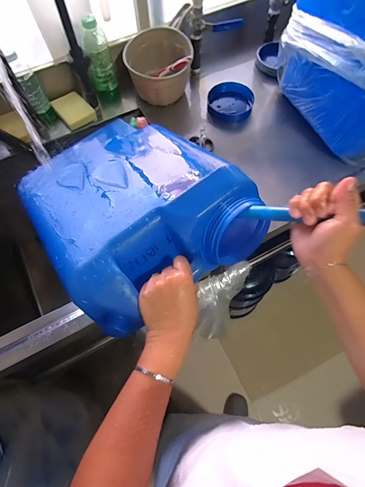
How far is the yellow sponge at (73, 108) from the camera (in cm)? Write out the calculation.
Edge pixels: (62, 96), (87, 124)
Real size ≈ 9.9 cm
Size in pixels = sqrt((87 - 62)^2 + (124 - 96)^2) = 38 px
Focal length ≈ 290 px
Depth = focal length * real size / size in pixels = 290 * 9.9 / 38 = 75.6 cm
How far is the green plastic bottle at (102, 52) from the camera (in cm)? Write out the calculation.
Edge pixels: (88, 14), (109, 101)
Real size ≈ 22.5 cm
Size in pixels = sqrt((109 - 88)^2 + (101 - 14)^2) = 89 px
Depth = focal length * real size / size in pixels = 290 * 22.5 / 89 = 73.3 cm
